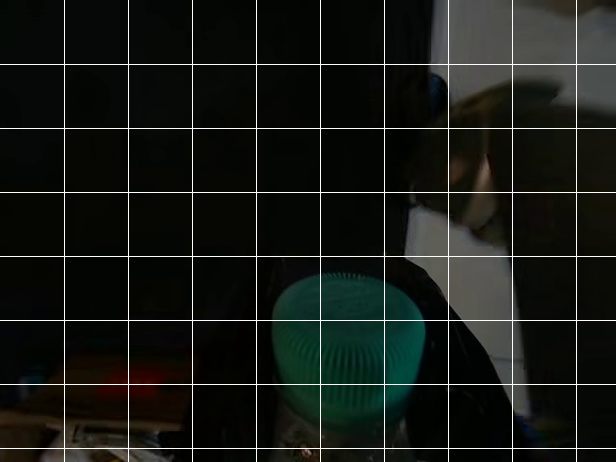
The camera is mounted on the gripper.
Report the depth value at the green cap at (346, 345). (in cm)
6.4 centimeters
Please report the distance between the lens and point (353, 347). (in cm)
6.3 centimeters
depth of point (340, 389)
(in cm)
6.3 centimeters
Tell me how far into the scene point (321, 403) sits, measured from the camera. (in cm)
6.4 centimeters
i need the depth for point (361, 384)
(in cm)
6.2 centimeters
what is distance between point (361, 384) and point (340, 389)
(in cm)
0.3 centimeters
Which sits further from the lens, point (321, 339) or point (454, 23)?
Point (454, 23)
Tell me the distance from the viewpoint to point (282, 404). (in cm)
7.0 centimeters
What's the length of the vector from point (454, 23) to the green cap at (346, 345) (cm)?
64.3 centimeters
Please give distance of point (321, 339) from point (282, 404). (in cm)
1.6 centimeters
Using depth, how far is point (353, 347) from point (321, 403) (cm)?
1.1 centimeters
